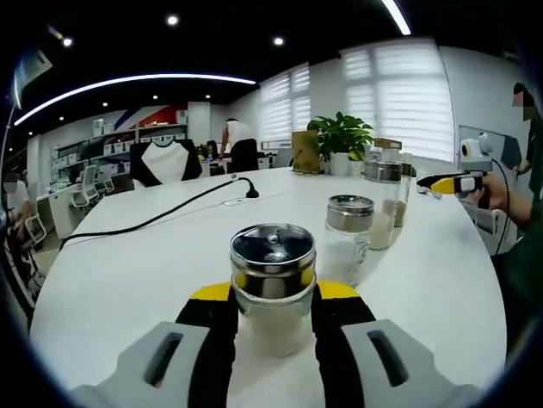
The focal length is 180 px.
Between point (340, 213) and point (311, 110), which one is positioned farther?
point (311, 110)

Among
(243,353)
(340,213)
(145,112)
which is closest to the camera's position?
(243,353)

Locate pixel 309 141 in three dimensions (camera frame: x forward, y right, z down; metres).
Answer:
(0.944, 0.208, -0.345)

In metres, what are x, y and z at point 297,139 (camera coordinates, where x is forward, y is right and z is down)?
(1.033, 0.154, -0.385)

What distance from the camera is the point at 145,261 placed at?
19.9cm

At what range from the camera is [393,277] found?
0.159m

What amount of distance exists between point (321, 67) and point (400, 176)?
3.237m

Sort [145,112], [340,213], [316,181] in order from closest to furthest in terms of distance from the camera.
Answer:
1. [340,213]
2. [316,181]
3. [145,112]

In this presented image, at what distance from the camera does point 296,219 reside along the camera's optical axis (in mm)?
349

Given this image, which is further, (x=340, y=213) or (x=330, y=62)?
(x=330, y=62)

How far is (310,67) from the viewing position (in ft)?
8.314

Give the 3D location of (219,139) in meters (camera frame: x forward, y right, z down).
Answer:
(5.069, -1.594, -1.956)

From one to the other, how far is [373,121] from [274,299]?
8.763 feet

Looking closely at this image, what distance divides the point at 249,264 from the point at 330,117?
2.996 m

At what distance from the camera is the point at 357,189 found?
1.964 feet

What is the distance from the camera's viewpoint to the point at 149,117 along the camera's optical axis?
142.27 inches

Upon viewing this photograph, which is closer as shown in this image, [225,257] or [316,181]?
[225,257]

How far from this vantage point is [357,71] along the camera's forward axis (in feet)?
6.290

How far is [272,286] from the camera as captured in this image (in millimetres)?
76

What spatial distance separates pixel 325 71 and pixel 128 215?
3.254 m

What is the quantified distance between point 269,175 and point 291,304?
2.951 ft

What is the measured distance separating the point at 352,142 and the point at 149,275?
0.976 meters

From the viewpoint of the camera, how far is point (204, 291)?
8.8 centimetres
